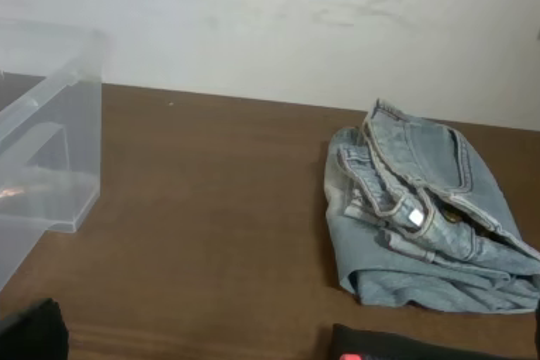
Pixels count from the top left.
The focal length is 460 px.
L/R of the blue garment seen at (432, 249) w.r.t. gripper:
right
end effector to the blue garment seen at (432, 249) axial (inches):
7.6
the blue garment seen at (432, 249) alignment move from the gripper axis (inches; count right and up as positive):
(4.1, -4.8)
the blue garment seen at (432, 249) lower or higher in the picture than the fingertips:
higher
